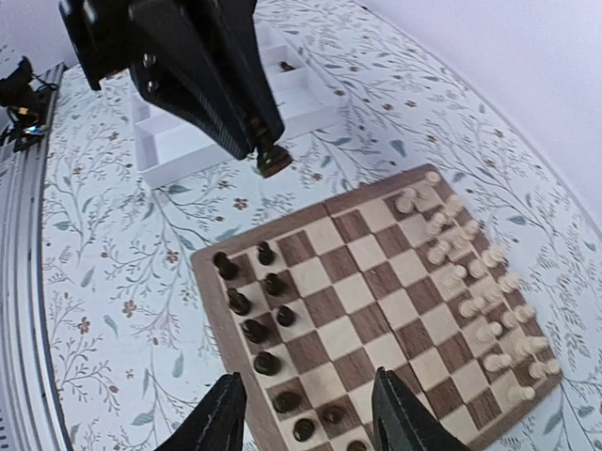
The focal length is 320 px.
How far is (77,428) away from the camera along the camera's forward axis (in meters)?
0.225

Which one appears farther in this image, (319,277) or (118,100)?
(118,100)

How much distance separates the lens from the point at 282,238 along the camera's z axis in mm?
304

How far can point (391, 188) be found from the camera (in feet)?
1.089

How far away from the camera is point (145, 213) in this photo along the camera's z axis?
0.350 meters

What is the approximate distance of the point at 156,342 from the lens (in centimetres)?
27.8

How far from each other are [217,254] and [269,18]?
0.571 m

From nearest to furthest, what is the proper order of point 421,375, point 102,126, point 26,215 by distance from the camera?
point 421,375 → point 26,215 → point 102,126

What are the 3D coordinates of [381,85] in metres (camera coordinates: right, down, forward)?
(0.124, -0.217, 0.462)

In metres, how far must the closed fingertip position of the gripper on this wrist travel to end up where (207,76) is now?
0.116

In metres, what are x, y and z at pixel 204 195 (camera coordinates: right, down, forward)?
(-0.114, -0.032, 0.361)

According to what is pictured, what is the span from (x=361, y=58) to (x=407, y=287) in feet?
1.341

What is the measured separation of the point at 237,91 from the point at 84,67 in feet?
0.270

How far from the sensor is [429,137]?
40.4 cm

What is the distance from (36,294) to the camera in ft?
0.969

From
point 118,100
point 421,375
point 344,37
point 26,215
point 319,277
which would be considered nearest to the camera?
point 421,375

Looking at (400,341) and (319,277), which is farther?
(319,277)

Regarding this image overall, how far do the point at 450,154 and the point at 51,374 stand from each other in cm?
55.7

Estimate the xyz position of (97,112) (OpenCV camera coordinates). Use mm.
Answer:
(-356, -192, 455)

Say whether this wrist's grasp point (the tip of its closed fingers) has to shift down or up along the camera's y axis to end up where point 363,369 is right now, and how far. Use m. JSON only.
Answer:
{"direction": "down", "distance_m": 0.069}

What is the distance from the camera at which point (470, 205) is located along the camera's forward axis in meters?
0.350

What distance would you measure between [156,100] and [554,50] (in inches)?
19.73

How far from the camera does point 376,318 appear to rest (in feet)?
0.868

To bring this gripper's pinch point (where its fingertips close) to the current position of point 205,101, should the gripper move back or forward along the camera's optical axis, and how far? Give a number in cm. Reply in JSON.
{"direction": "forward", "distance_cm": 2.1}

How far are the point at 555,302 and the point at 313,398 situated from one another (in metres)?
0.294

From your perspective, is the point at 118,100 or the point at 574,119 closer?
the point at 574,119

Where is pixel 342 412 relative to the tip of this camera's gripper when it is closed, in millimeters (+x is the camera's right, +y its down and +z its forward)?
(31, 100, 132)
